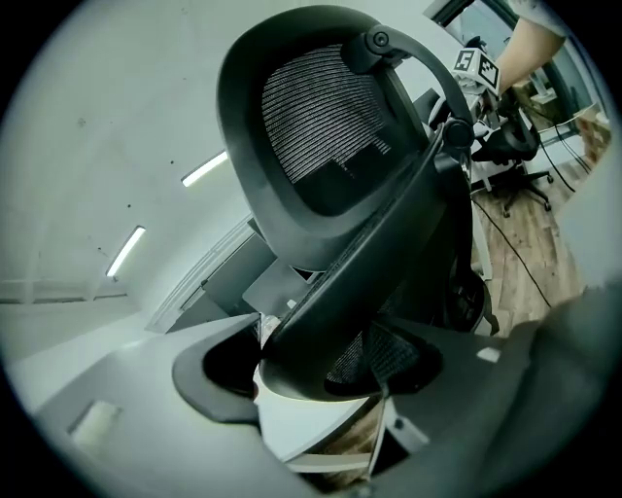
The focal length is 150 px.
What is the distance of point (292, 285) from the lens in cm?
70.5

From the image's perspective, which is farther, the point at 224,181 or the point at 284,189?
the point at 224,181

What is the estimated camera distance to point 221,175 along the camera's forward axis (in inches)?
98.76

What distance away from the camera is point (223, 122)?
78mm

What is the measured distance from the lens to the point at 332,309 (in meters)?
0.092

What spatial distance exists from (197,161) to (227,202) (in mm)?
985

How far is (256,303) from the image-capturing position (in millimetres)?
644

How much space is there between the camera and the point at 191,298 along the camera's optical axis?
2440 millimetres

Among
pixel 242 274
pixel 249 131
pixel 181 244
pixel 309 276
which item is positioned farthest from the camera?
pixel 181 244

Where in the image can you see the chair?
(321, 127)

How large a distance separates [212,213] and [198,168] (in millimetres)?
1128

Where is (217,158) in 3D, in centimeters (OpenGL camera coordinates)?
(-139.0, 128.8, -172.8)

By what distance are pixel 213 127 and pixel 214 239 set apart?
203.8 cm

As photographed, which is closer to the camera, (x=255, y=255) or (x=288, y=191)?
(x=288, y=191)

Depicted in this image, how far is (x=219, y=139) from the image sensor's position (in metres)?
1.917

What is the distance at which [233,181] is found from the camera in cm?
269.0

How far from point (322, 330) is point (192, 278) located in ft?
11.269

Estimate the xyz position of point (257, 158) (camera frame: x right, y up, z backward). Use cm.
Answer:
(-4.1, 6.5, -9.5)
